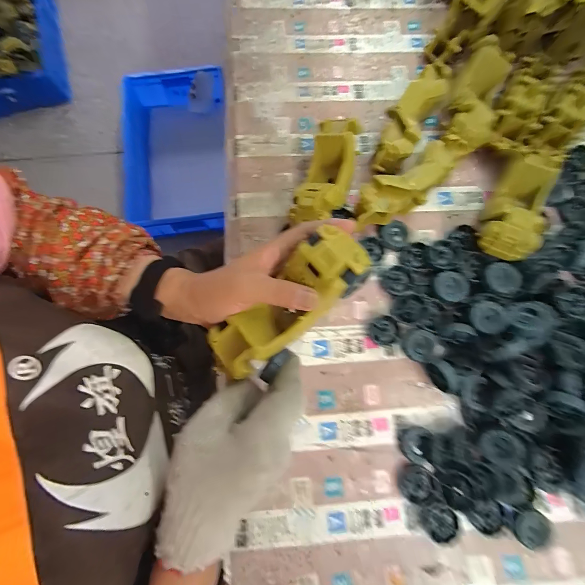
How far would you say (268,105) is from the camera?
0.455 m

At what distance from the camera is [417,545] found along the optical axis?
33.2 cm

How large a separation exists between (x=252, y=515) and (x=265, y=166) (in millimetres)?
440

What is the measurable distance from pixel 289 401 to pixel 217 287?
0.114 m

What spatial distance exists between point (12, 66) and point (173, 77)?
1.968 ft

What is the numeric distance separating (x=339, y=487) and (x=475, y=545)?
16.4 cm

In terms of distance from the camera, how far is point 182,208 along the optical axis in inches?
47.16

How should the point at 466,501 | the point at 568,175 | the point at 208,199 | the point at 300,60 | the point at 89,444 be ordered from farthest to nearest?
the point at 208,199 → the point at 300,60 → the point at 568,175 → the point at 466,501 → the point at 89,444

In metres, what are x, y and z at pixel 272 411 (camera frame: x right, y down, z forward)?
(-0.016, 0.095, 0.237)

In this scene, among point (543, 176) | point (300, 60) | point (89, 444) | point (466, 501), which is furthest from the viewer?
point (300, 60)

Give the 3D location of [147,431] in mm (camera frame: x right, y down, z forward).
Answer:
(-130, 125, 269)

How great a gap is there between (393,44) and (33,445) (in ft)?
2.213

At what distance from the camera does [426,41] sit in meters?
0.495

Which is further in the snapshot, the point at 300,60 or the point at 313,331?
the point at 300,60

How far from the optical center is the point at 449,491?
32.8 centimetres

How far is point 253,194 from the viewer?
417 mm

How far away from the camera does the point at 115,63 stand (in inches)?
58.76

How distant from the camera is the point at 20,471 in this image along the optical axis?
0.176 meters

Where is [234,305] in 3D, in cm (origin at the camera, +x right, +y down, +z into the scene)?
(-5.0, 1.1, 25.8)

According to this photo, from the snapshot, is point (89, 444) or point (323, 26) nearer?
point (89, 444)

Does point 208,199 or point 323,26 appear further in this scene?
point 208,199

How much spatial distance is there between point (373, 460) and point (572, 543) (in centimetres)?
23.5

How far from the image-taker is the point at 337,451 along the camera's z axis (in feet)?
1.138
